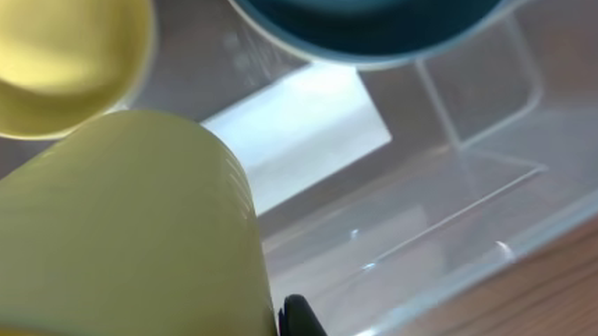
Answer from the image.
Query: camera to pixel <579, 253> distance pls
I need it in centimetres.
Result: Around 35.1 centimetres
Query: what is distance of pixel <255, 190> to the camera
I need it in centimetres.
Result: Around 30.2 centimetres
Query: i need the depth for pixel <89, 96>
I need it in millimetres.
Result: Around 259 millimetres
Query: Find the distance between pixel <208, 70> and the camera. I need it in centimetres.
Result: Around 29.2 centimetres
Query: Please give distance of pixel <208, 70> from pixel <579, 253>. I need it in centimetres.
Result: Around 30.0 centimetres
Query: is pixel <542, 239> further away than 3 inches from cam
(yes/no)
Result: Yes
